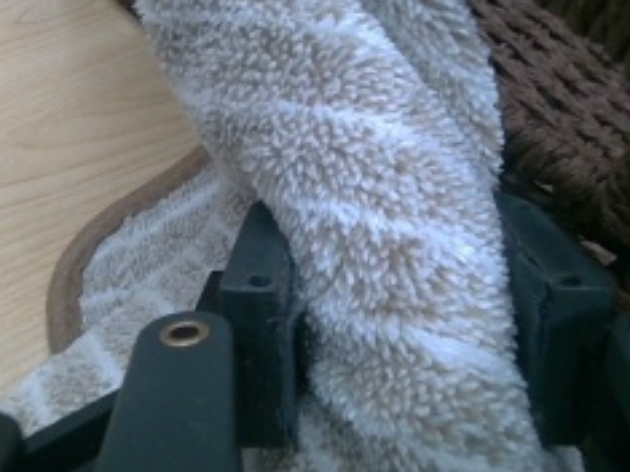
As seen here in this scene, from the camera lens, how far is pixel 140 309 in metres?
0.12

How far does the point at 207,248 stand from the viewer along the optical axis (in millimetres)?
127

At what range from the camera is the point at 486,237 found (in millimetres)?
86

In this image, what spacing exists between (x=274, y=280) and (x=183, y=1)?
4.8 cm

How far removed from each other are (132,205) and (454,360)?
0.11 m

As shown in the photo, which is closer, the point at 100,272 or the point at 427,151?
the point at 427,151

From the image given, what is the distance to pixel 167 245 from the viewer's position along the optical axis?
0.435 ft

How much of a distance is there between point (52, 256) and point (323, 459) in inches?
3.95

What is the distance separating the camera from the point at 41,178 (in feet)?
0.54

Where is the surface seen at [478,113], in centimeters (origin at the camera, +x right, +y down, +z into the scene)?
(2.7, -2.0, 9.5)

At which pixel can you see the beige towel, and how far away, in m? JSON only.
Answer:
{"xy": [339, 127], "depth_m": 0.086}

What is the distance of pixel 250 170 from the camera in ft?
0.31

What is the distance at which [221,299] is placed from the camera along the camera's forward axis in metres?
0.08

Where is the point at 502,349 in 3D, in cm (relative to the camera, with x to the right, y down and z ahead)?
(2.6, 1.6, 8.0)

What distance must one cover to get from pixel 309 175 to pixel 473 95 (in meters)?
0.03

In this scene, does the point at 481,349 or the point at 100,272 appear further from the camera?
the point at 100,272

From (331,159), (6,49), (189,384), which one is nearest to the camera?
(189,384)

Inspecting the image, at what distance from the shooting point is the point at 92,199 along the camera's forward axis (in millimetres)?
162
